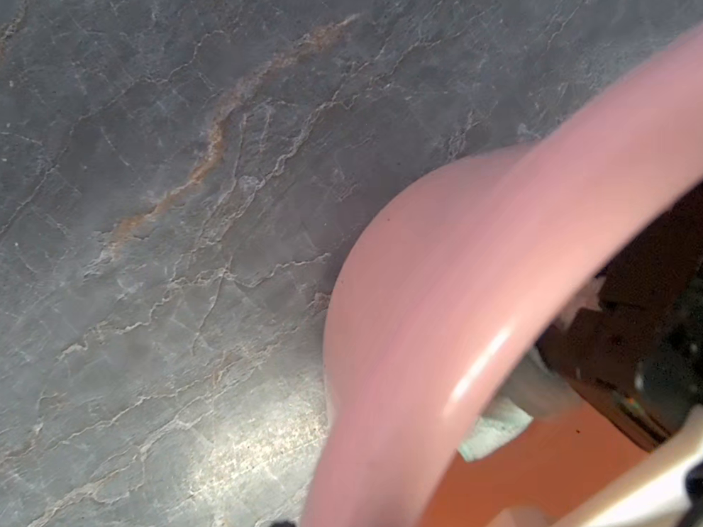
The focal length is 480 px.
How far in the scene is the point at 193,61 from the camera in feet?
0.800

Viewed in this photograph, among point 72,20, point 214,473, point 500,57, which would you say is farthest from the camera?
point 500,57

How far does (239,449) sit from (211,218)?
0.400 feet

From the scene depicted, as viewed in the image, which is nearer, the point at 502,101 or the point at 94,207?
the point at 94,207

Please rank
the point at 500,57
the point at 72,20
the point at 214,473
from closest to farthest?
the point at 72,20 → the point at 214,473 → the point at 500,57

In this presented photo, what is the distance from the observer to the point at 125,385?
9.72 inches

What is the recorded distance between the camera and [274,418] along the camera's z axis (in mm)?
266

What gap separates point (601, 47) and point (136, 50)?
0.261m

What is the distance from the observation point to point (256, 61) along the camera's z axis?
25.1 centimetres

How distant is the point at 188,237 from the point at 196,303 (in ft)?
0.110

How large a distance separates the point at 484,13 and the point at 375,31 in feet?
0.210

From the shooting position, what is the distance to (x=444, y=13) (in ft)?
0.893

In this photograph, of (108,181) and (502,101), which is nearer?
(108,181)

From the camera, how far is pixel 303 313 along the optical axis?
0.872ft

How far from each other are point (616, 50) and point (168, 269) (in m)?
0.283

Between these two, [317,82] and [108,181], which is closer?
[108,181]

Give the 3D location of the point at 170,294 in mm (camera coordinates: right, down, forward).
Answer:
(-97, 16, 249)

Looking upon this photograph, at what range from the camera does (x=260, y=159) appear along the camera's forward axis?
25.5cm

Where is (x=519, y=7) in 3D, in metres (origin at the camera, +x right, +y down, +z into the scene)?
(0.093, -0.134, 0.282)

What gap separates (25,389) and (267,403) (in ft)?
0.416

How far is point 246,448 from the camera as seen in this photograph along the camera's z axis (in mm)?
264

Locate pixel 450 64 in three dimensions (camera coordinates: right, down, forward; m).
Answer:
(0.054, -0.103, 0.275)

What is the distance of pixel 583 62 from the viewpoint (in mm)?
293
